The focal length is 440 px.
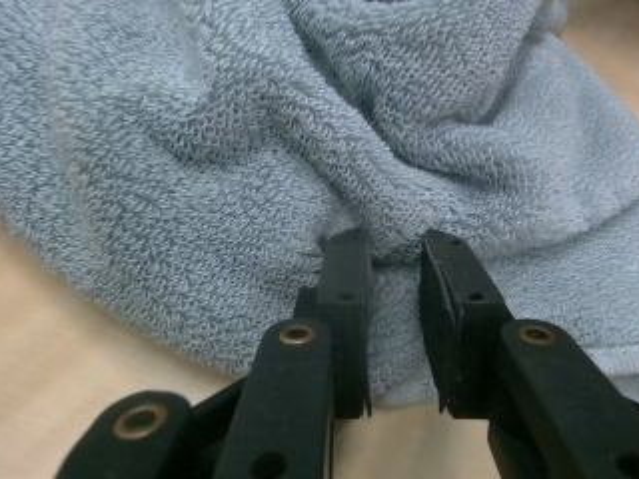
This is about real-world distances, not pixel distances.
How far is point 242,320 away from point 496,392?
0.05m

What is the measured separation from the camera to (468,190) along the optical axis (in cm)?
10.7

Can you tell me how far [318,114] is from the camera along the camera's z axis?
0.10 meters

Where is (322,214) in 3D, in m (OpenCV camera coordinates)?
(0.001, -0.006, 0.099)

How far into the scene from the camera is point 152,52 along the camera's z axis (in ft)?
0.35

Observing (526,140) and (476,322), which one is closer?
(476,322)

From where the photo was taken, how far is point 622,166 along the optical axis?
0.13 metres

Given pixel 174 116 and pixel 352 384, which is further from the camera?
pixel 174 116

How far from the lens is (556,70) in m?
0.14

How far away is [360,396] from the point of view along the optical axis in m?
0.07

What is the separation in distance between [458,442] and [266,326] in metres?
0.05

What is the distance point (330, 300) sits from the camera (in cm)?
7.5

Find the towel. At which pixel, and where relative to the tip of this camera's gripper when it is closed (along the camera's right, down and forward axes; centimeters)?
(228,150), offset (-3.9, -2.8, -1.1)

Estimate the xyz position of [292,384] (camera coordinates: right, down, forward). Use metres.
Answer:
(-0.004, 0.019, 0.059)

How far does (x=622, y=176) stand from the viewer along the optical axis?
13.1 cm

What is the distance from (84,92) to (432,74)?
0.261ft

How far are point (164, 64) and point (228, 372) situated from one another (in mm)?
73
